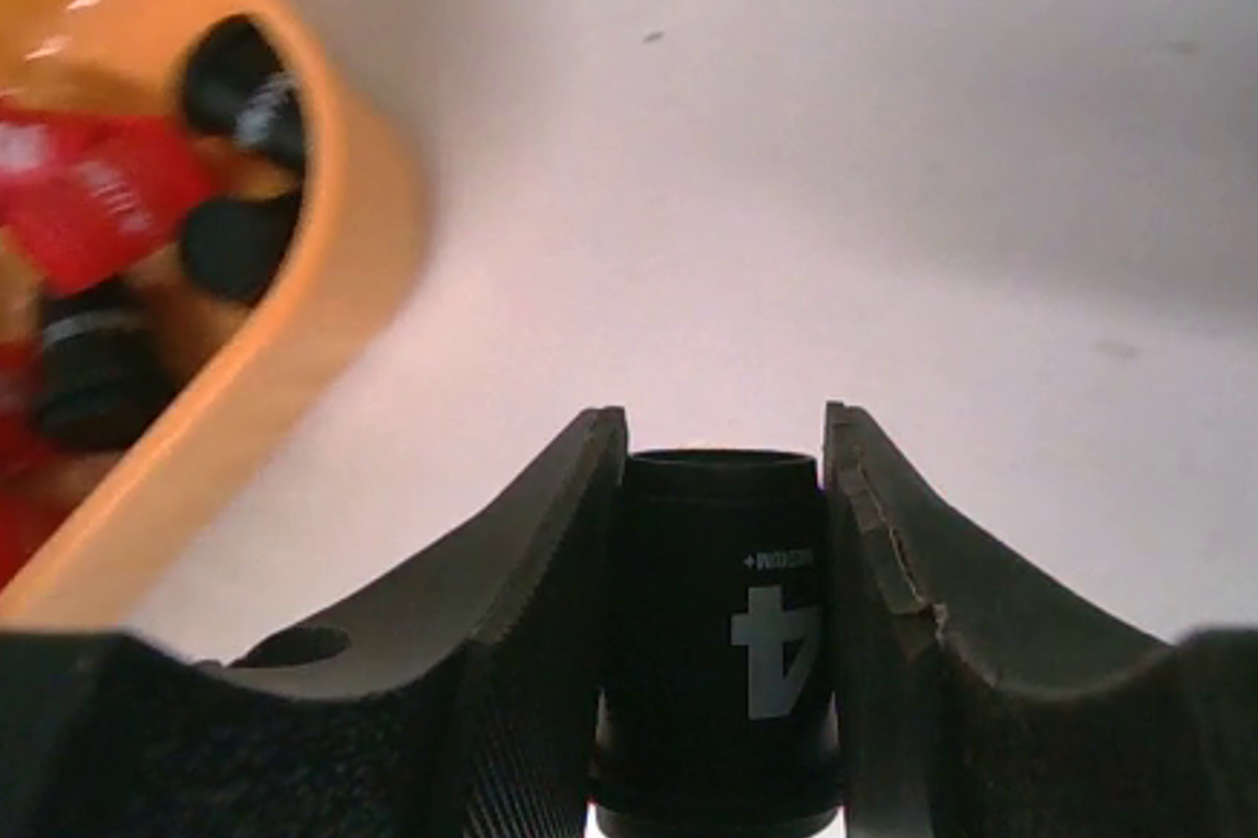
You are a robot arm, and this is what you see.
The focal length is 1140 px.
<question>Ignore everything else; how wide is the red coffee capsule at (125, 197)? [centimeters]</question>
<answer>2.7 cm</answer>
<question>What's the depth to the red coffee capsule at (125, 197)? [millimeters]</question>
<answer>270 mm</answer>
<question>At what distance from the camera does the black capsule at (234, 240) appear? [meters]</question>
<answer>0.254 m</answer>
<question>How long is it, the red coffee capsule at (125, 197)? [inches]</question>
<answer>1.8 in</answer>
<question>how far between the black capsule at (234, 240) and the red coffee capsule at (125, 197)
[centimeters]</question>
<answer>3.8 cm</answer>
